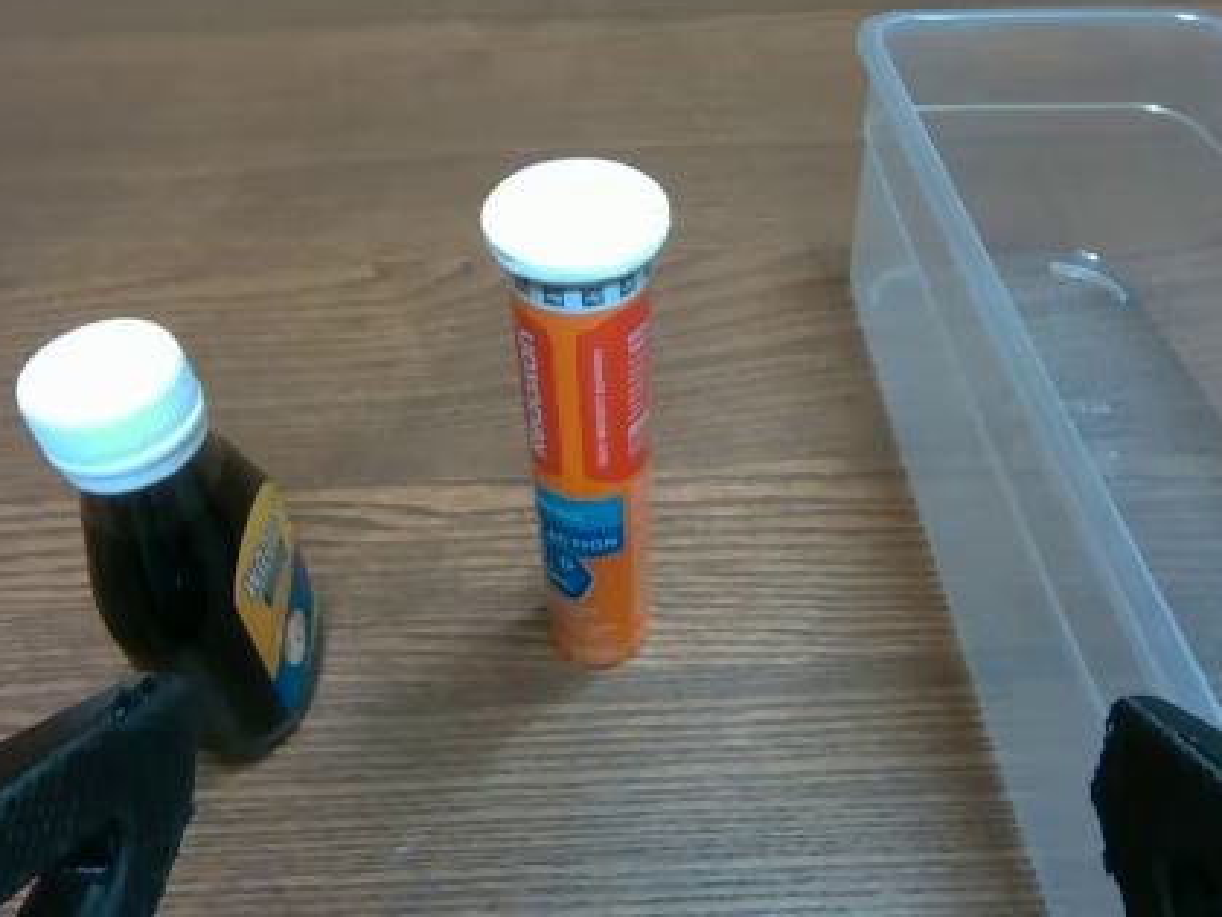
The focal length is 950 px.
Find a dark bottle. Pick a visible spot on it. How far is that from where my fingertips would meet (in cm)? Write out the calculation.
Where the fingertips would meet: pixel (635, 731), depth ≈ 9.5 cm
Dark bottle: pixel (205, 592), depth ≈ 19.6 cm
Ahead = object depth − fingertip depth = 19.6 − 9.5 = 10.1 cm
Right of the fingertips ≈ -9.1 cm
Down from the fingertips ≈ 0.7 cm
Total distance = √(ahead² + right² + down²) = √(10.1² + (-9.1)² + 0.7²) = 13.6 cm
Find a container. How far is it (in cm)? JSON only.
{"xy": [1217, 344], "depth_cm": 33.1}
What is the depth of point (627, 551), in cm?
21.9
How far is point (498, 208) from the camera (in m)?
0.17
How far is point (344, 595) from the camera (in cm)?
27.1
